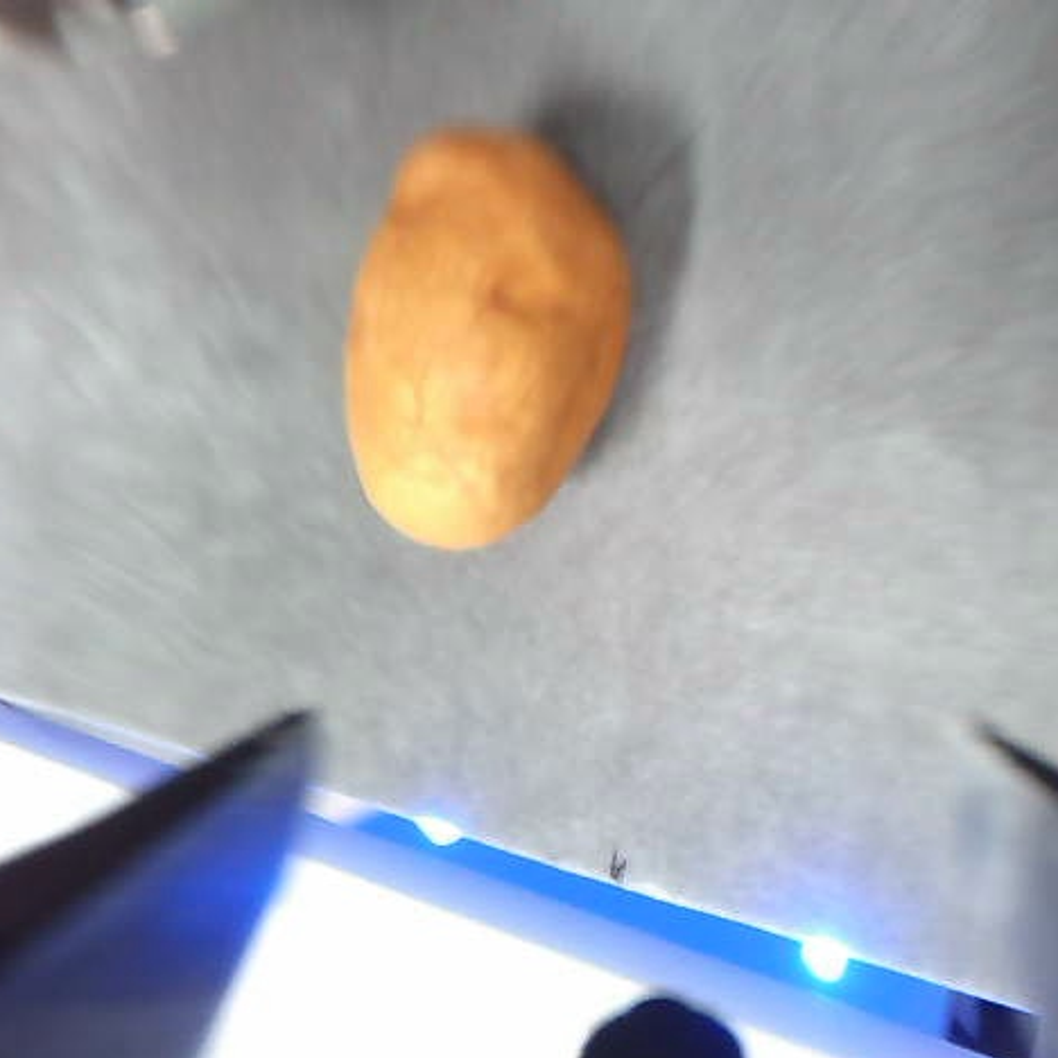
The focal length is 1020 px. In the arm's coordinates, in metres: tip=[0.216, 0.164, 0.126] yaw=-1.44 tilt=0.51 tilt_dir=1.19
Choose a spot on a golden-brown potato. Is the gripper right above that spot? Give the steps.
Golden-brown potato: pixel (489, 335)
Going straight down, the gripper lands at: (867, 594)
Offset right in the image ≈ -0.068 m
Offset up in the image ≈ 0.057 m
Image right, in the arm's axes = (cos(yaw), sin(yaw)) = (cos(-1.44), sin(-1.44)) = (0.130, -0.991)
Image up, in the arm's axes = (-sin(yaw), cos(yaw)) = (0.991, 0.130)
Move = offset right · image right + offset up · image up = -0.068 · (0.130, -0.991) + 0.057 · (0.991, 0.130) = (0.048, 0.075) m
Goal = tip + move = (0.216, 0.164) + (0.048, 0.075) = (0.264, 0.239) m
Length of the move = √(0.048² + 0.075²) = 0.089 m
Lined up (within 0.02 m)? 0.089 ≥ 0.02, so no
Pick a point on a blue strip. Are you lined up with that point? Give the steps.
Blue strip: pixel (595, 896)
Going straight down, the gripper lands at: (867, 594)
Offset right in the image ≈ -0.075 m
Offset up in the image ≈ -0.095 m
Image right, in the arm's axes = (cos(yaw), sin(yaw)) = (cos(-1.44), sin(-1.44)) = (0.130, -0.991)
Image up, in the arm's axes = (-sin(yaw), cos(yaw)) = (0.991, 0.130)
Move = offset right · image right + offset up · image up = -0.075 · (0.130, -0.991) + (-0.095) · (0.991, 0.130) = (-0.104, 0.062) m
Goal = tip + move = (0.216, 0.164) + (-0.104, 0.062) = (0.112, 0.226) m
Length of the move = √((-0.104)² + 0.062²) = 0.121 m
Lined up (within 0.02 m)? 0.121 ≥ 0.02, so no
